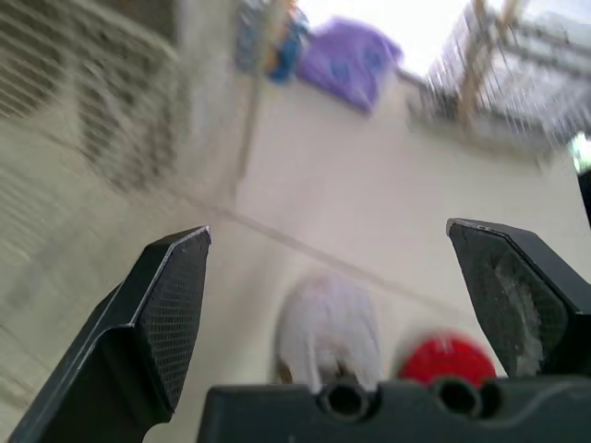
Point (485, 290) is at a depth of 8.4 centimetres.
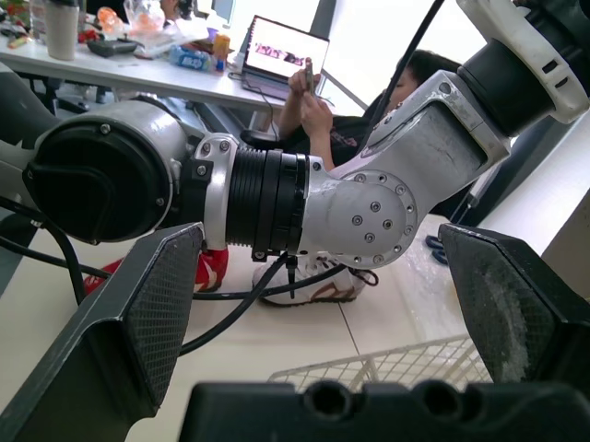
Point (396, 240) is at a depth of 19.5 centimetres.
